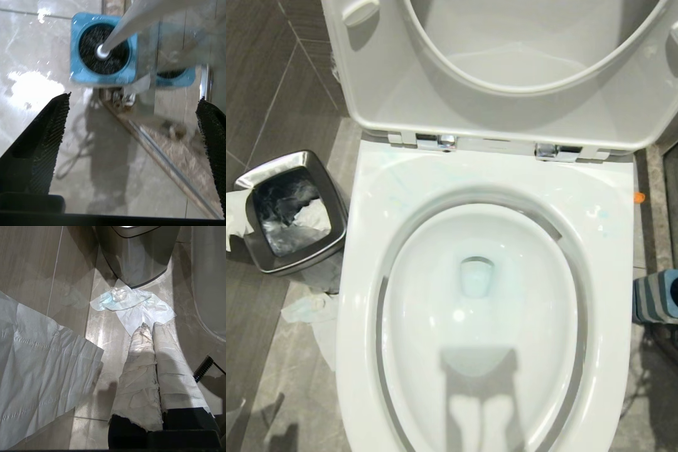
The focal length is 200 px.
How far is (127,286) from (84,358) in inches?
16.11

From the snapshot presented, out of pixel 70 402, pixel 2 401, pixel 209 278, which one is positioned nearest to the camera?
pixel 2 401

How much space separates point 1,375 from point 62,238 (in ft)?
1.258

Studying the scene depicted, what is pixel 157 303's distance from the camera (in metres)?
0.659

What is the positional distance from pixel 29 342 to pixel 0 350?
32 millimetres

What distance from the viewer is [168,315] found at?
0.652 meters

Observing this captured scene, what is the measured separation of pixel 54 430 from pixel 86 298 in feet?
1.253

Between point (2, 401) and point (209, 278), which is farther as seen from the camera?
point (209, 278)

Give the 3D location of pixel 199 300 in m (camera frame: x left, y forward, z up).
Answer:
(-0.278, 0.628, 0.123)

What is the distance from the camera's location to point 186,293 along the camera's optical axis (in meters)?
0.666

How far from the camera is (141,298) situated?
2.146 ft

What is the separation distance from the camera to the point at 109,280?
695 millimetres

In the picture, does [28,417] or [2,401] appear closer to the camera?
[2,401]

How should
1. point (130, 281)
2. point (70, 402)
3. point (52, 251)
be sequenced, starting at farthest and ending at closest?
point (130, 281)
point (52, 251)
point (70, 402)

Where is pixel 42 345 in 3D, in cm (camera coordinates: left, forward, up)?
(6.0, 17.7, -0.6)

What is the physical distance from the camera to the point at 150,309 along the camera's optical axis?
0.650m

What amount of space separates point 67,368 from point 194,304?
54.6 cm

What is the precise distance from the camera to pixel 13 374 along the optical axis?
0.474 ft

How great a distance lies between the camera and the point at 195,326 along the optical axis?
64.5 centimetres

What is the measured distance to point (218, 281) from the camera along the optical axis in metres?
0.498

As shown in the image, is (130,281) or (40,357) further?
(130,281)

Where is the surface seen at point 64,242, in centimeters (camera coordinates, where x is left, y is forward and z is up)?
(10.4, 44.6, 20.8)

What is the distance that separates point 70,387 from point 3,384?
138 millimetres
